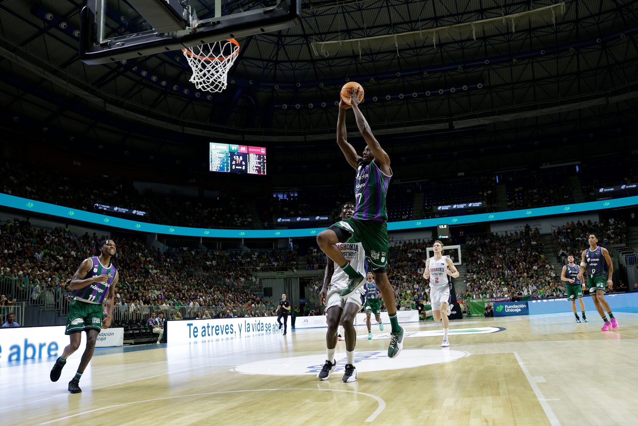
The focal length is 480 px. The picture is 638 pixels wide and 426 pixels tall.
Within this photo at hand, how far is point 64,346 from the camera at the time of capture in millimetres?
15297

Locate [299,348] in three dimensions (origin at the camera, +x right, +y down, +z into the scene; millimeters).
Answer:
(-495, 3498, 12492)

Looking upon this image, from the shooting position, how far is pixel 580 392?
4223mm

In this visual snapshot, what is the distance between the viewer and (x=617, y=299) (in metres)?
27.4

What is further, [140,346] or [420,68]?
[420,68]

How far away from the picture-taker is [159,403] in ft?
16.5

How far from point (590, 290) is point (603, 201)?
28.7 m

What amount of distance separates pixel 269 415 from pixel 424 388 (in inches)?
68.3

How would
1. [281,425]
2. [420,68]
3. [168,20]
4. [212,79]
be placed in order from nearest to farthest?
[281,425] < [168,20] < [212,79] < [420,68]

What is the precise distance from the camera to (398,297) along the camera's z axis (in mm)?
33938

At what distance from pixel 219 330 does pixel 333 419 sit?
67.9 ft

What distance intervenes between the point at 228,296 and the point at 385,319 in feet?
35.2

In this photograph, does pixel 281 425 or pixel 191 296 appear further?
pixel 191 296

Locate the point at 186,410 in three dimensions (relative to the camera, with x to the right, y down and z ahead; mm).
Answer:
(-1230, 1830, 4469)

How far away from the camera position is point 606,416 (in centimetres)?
335

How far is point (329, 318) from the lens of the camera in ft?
20.5

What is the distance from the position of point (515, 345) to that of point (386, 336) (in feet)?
21.6

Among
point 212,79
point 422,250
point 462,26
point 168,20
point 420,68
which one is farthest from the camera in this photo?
point 422,250

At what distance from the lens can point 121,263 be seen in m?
29.2

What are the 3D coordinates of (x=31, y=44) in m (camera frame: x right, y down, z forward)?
(-14.85, -8.70, 24.94)

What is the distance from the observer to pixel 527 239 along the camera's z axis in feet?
126

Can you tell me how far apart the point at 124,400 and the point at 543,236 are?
4032 cm

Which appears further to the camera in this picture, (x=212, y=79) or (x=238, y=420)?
(x=212, y=79)
